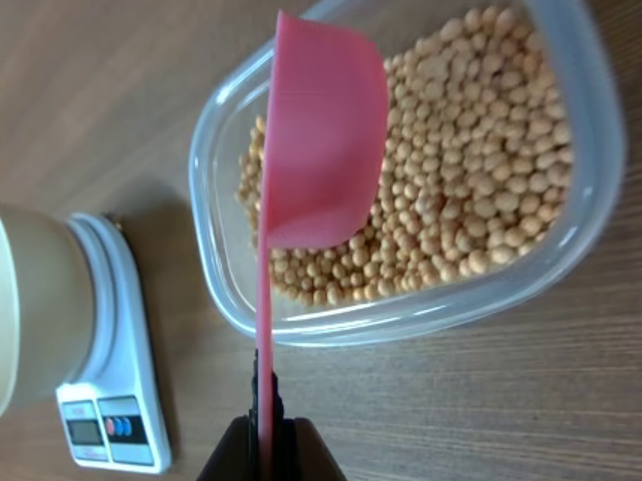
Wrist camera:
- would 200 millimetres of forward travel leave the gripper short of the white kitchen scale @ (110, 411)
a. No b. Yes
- b
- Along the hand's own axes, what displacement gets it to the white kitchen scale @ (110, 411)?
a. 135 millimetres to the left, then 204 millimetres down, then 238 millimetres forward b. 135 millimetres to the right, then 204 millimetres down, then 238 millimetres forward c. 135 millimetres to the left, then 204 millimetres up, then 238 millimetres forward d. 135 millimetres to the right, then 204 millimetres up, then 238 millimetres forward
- a
